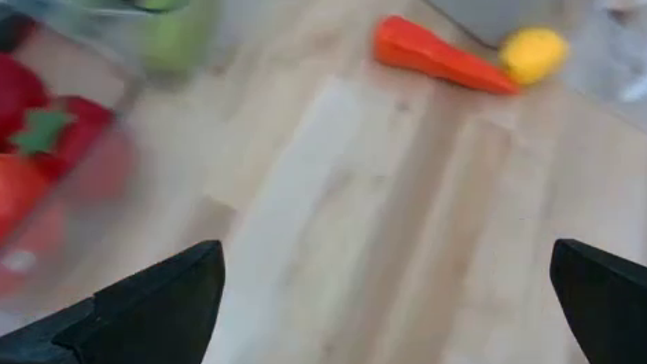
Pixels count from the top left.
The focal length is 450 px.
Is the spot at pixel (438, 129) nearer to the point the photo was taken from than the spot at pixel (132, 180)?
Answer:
No.
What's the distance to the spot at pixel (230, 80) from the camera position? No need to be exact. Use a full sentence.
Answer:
The spot at pixel (230, 80) has a depth from the camera of 380 mm.
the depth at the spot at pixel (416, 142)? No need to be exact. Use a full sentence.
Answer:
The depth at the spot at pixel (416, 142) is 379 mm.
